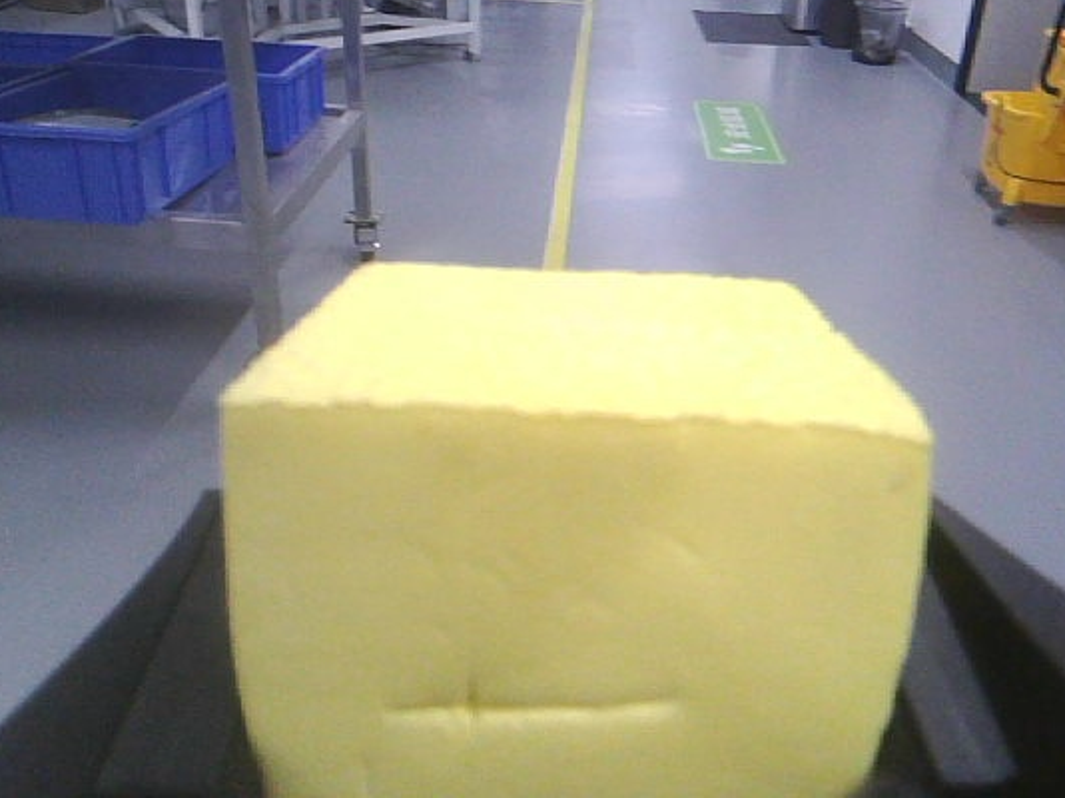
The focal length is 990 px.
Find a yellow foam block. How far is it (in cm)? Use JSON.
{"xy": [573, 499], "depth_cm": 7.4}
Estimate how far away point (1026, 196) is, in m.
2.812
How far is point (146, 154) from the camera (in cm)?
165.6
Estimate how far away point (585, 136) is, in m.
3.418
